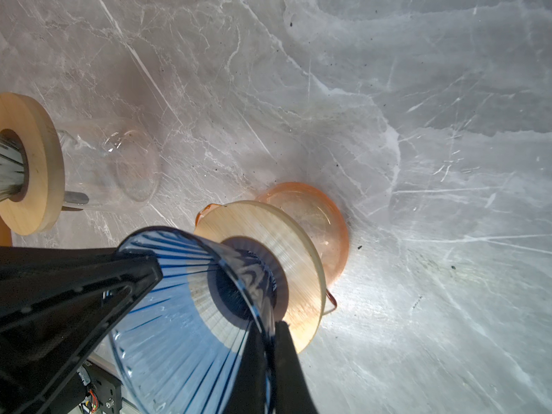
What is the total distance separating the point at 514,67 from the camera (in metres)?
0.159

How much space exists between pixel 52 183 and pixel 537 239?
37.4 cm

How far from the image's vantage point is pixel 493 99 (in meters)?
0.165

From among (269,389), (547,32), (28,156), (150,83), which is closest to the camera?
(269,389)

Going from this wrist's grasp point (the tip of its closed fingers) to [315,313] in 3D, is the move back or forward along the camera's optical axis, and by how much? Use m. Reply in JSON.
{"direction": "forward", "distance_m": 0.038}

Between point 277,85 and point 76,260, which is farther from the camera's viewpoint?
point 277,85

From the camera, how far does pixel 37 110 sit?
18.9cm

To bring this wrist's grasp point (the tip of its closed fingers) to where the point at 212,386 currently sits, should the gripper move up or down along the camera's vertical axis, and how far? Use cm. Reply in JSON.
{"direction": "down", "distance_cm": 4.4}

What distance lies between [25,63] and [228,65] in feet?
1.407

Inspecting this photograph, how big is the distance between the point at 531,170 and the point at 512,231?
4.2 centimetres

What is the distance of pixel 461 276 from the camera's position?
18.9cm

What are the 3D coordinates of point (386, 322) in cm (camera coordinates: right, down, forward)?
(10.1, 9.9, 21.6)

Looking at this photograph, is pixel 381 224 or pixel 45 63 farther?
pixel 45 63

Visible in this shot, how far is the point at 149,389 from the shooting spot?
122 millimetres

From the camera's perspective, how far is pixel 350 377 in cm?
23.8

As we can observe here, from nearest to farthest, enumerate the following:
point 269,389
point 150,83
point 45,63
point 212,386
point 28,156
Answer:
point 269,389, point 212,386, point 28,156, point 150,83, point 45,63

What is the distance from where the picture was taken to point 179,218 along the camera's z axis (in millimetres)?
300

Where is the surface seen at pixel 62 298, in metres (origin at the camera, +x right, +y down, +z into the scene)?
(-0.085, 0.034, 0.093)

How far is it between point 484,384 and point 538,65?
0.745 feet

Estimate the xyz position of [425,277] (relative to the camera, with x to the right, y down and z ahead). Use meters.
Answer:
(0.126, 0.056, 0.199)

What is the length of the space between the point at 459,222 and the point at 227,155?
222mm

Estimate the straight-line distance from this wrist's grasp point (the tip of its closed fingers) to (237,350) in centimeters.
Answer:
6.1

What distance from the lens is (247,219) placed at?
14.1 cm

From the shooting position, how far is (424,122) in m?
0.183

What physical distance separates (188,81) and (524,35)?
292 millimetres

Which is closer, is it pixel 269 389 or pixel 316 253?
pixel 269 389

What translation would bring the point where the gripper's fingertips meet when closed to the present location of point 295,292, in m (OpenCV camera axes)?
(0.013, -0.002, 0.040)
